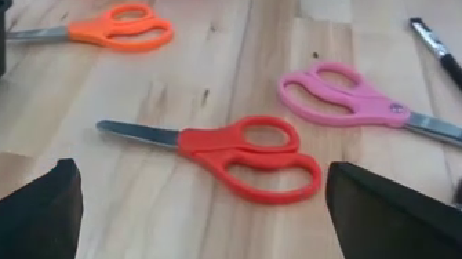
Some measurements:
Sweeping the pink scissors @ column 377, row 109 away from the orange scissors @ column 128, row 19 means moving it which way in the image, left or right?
right
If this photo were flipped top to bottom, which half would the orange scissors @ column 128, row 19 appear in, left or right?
left
